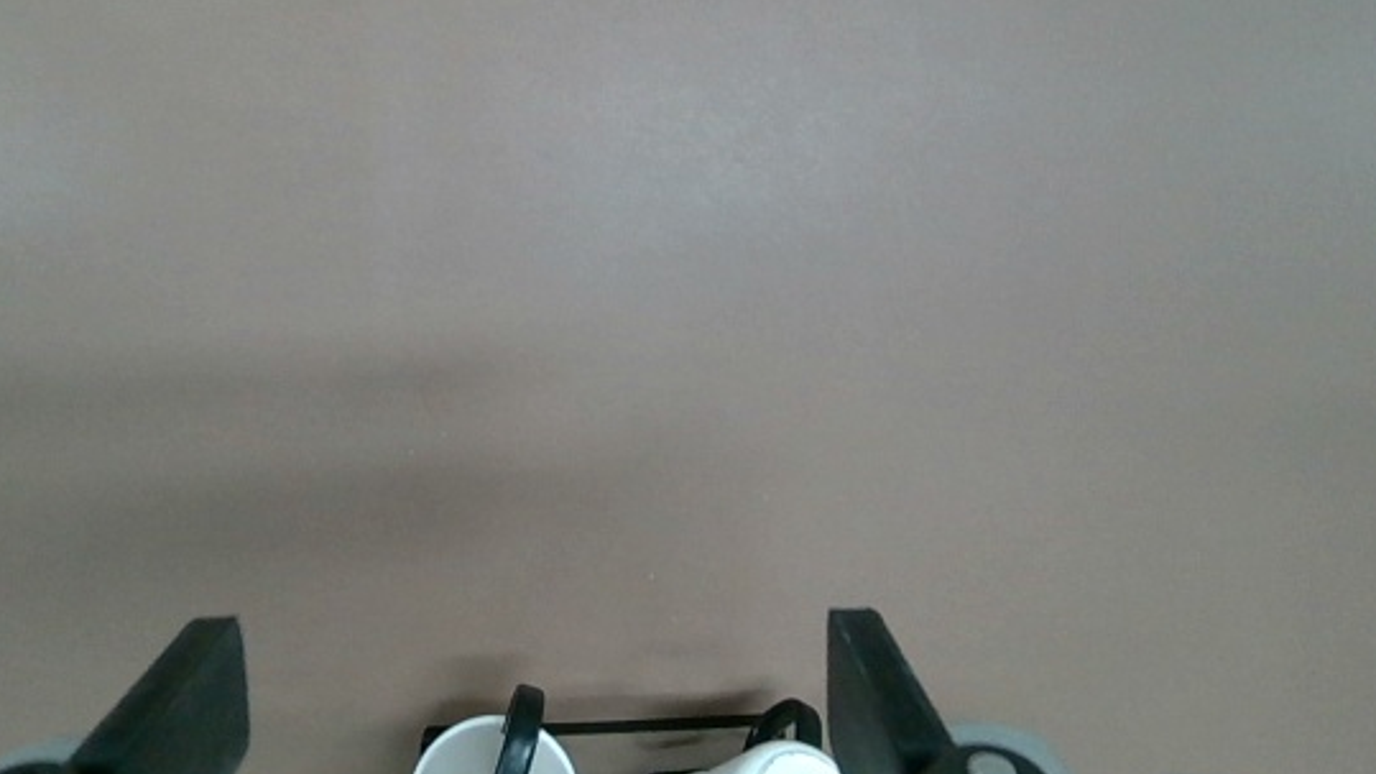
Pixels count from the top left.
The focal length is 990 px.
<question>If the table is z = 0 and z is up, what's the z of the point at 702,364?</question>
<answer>It's 0.0 cm up.</answer>
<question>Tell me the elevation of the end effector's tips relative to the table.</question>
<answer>The drop is 44.3 cm.</answer>
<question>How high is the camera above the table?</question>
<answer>It's 60.3 cm up.</answer>
